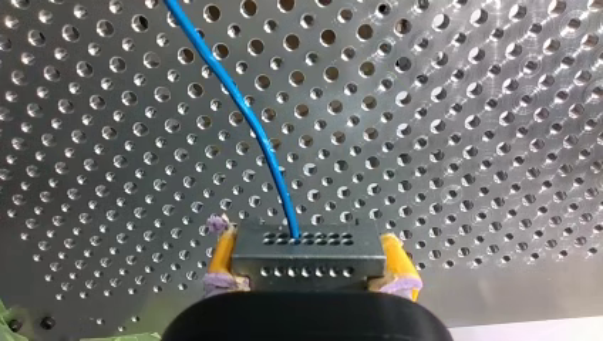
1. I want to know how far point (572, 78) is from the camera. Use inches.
roughly 9.5 in
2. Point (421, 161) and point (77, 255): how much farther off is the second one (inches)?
roughly 1.8 in
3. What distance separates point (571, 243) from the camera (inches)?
roughly 11.8 in
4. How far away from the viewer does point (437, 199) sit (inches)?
roughly 11.2 in
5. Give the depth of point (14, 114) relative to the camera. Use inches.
roughly 10.3 in
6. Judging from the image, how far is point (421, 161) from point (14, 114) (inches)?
roughly 9.9 in
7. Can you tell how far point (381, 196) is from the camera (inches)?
roughly 11.2 in
